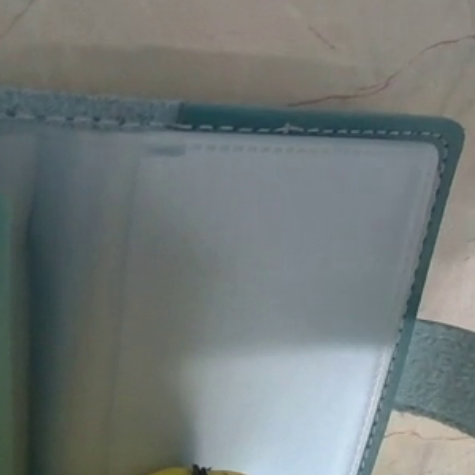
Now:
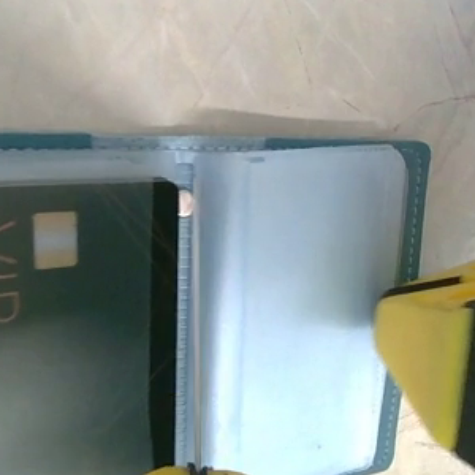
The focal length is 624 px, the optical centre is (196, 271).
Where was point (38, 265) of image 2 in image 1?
out of view
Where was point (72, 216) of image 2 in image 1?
out of view
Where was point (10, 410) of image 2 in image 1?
out of view
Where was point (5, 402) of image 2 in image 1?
out of view
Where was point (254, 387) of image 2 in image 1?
out of view
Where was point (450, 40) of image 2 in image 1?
out of view
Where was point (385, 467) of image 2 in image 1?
out of view
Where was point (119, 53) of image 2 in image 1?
out of view
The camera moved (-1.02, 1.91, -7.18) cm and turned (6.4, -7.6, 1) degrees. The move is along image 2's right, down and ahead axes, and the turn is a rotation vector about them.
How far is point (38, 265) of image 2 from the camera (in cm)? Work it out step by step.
Same point in image 1: out of view, so can't triangulate
Depth by eye ≈ 12.1 cm
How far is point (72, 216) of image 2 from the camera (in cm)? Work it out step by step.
Same point in image 1: out of view, so can't triangulate
Depth by eye ≈ 12.2 cm
